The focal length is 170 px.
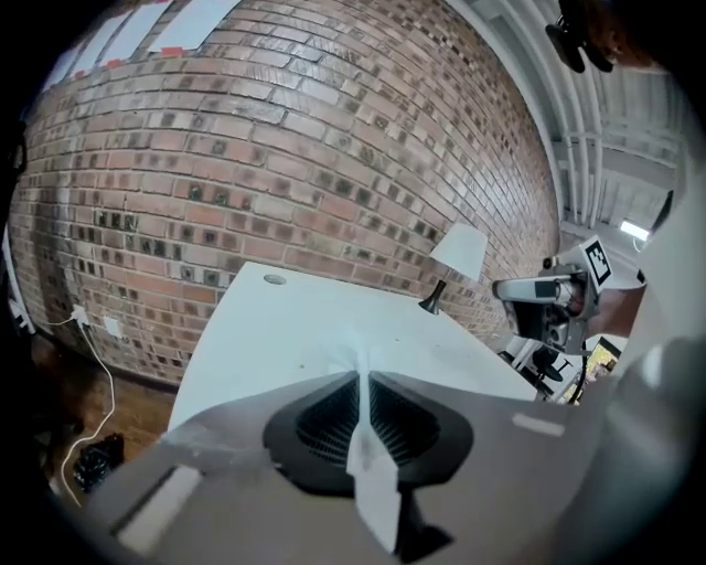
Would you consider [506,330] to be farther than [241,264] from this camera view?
Yes

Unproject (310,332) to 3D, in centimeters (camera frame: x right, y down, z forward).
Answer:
(-8.3, 7.9, 28.3)

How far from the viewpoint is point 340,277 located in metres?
0.581

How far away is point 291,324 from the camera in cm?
28.1

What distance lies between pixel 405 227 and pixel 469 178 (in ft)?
1.359

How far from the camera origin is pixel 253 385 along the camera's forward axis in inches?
6.16

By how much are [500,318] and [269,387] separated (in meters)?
2.100

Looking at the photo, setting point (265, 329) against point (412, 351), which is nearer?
point (265, 329)

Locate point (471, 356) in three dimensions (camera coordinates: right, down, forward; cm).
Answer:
(32.7, 19.8, 40.7)

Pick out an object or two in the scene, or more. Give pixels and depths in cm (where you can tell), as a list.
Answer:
- brick wall [276, 145]: 33.3 cm
- tissue [360, 358]
- table [288, 330]: 26.5 cm

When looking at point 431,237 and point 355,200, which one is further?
point 431,237

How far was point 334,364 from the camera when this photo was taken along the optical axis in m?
0.237

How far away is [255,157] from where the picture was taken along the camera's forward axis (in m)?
0.328

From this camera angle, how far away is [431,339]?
42.7cm

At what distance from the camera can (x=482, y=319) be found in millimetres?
1240

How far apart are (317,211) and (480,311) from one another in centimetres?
136.0

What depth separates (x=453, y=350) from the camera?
16.21 inches

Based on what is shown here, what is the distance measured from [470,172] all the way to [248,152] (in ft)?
2.738
